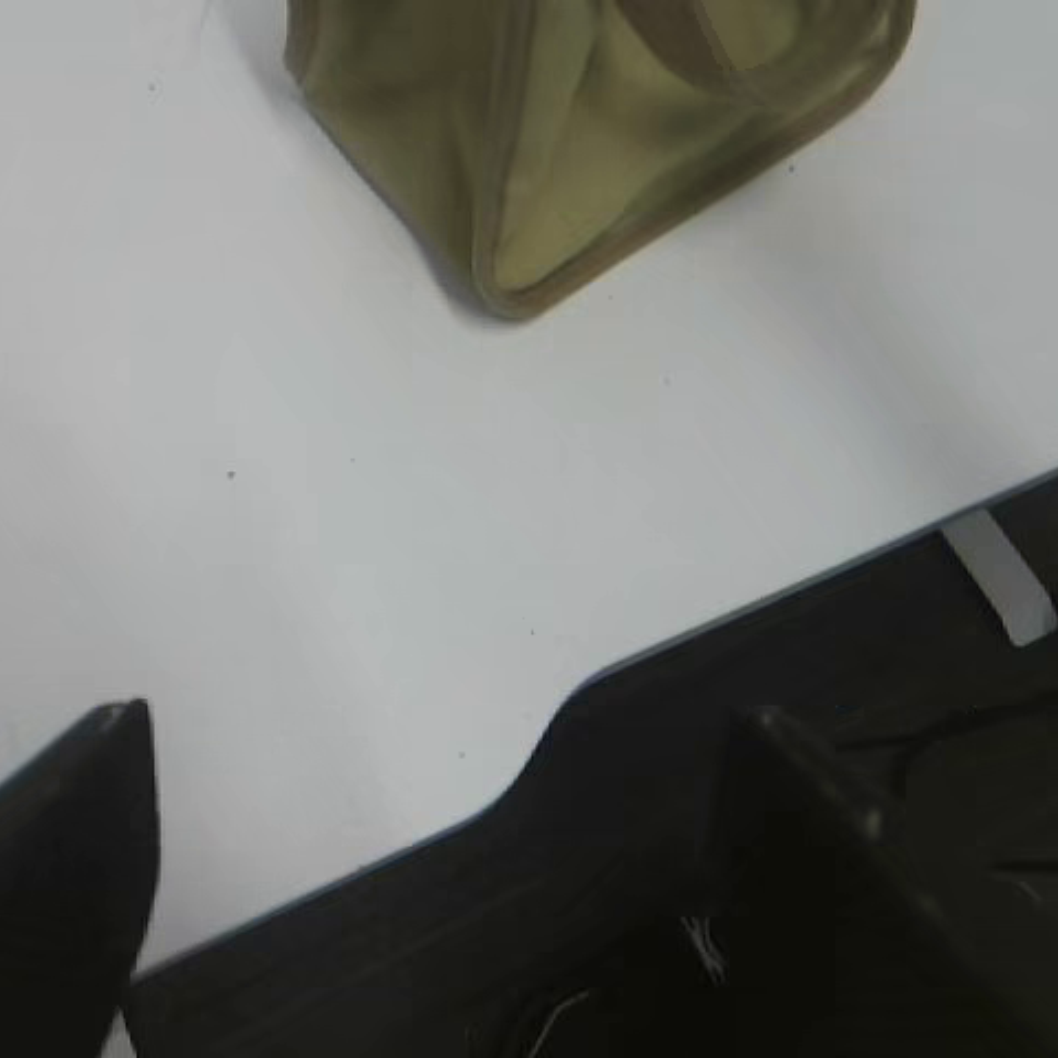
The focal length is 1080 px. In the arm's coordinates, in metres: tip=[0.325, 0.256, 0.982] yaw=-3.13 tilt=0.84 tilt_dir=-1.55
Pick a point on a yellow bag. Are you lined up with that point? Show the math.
Yellow bag: at (541, 133)
Spot straight below the gripper: (423, 945)
Error right in the picture: about 0.036 m
Error up in the picture: about 0.240 m
Picture right, in the arm's axes = (cos(yaw), sin(yaw)) = (cos(-3.13), sin(-3.13)) = (-1.000, -0.012)
Picture up, in the arm's axes = (-sin(yaw), cos(yaw)) = (0.012, -1.000)
Move = error right * picture right + error up * picture up = 0.036 * (-1.000, -0.012) + 0.240 * (0.012, -1.000) = (-0.033, -0.240) m
Target = tip + move = (0.325, 0.256) + (-0.033, -0.240) = (0.292, 0.016) m
Length of the move = sqrt((-0.033)^2 + (-0.240)^2) = 0.242 m
Lined up (within 0.02 m)? 0.242 >= 0.02, so no
